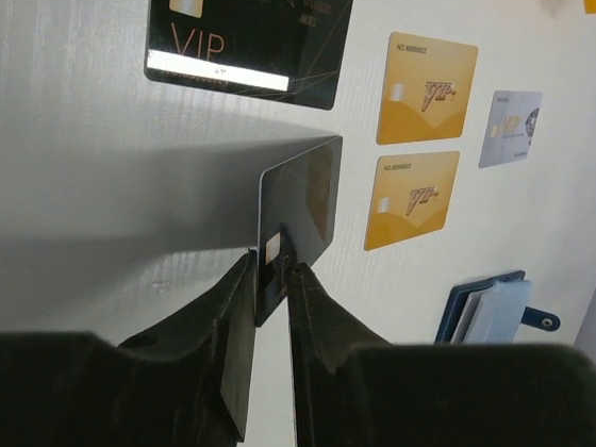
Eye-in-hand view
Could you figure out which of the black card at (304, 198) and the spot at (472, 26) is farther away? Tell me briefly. Looks like the spot at (472, 26).
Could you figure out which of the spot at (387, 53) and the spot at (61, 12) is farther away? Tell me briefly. Looks like the spot at (387, 53).
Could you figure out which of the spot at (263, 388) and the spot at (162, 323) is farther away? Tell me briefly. Looks like the spot at (263, 388).
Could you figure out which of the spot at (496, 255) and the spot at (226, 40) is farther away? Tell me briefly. Looks like the spot at (496, 255).
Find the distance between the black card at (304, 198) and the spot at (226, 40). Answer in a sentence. They're about 6.7 centimeters apart.
